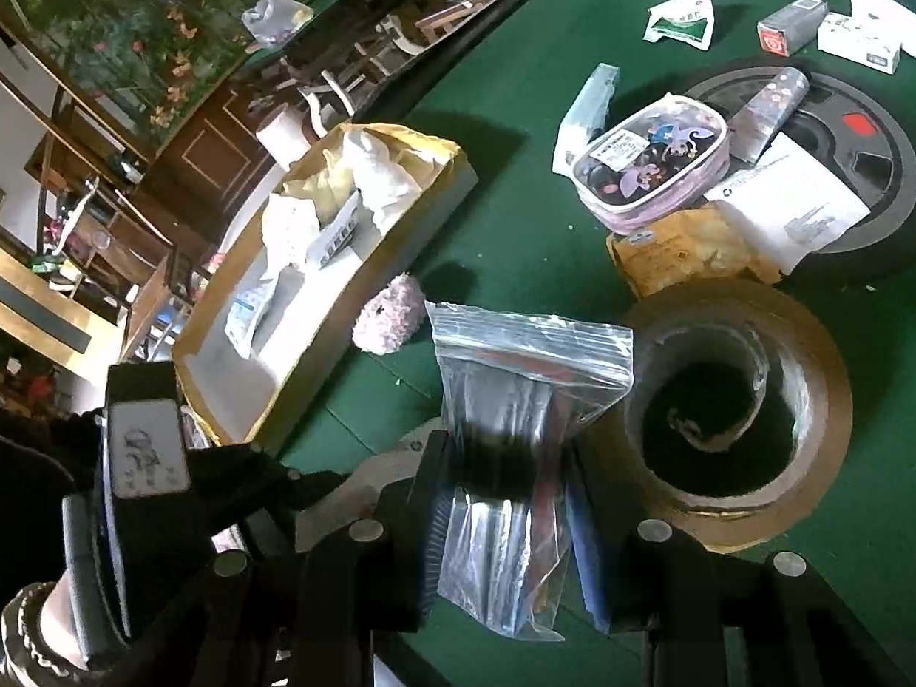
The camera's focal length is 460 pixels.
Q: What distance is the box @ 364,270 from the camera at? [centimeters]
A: The box @ 364,270 sits about 30 cm away.
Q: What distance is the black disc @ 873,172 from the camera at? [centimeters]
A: The black disc @ 873,172 sits about 21 cm away.
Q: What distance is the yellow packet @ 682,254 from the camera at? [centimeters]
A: The yellow packet @ 682,254 sits about 21 cm away.
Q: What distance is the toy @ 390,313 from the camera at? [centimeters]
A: The toy @ 390,313 sits about 28 cm away.
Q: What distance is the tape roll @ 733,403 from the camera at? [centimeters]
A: The tape roll @ 733,403 sits about 19 cm away.
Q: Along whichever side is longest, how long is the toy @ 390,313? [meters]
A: I'd put the toy @ 390,313 at 0.06 m.
